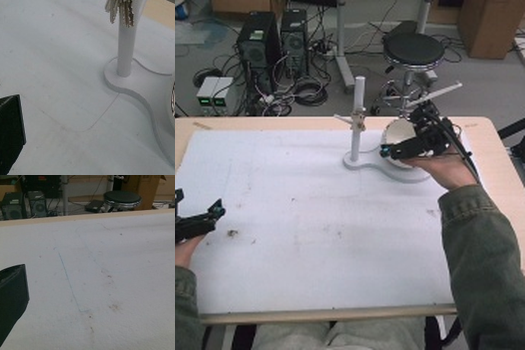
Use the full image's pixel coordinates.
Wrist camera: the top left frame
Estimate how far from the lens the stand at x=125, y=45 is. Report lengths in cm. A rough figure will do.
approx. 26 centimeters
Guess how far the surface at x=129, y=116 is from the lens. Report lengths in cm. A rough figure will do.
approx. 30 centimeters
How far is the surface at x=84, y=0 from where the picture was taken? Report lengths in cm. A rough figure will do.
approx. 42 centimeters
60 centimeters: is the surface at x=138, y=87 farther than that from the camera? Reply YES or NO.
NO
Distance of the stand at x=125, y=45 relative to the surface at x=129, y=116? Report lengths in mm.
approx. 100 millimeters
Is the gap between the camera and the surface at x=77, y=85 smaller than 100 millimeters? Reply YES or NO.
NO
